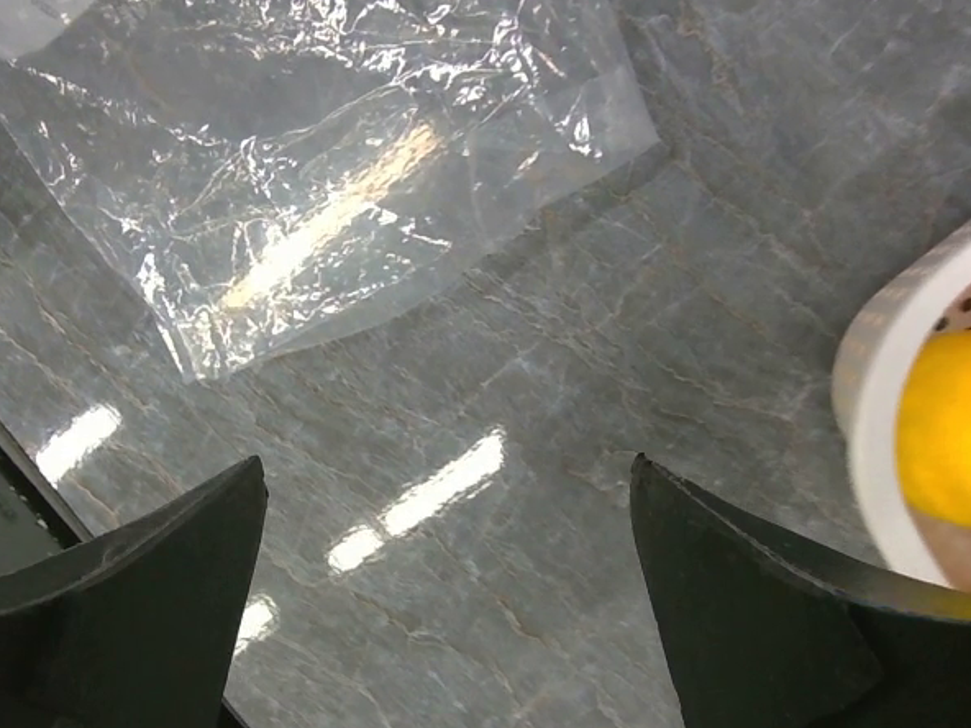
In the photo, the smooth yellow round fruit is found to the right of the gripper.
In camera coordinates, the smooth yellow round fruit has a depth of 217mm.
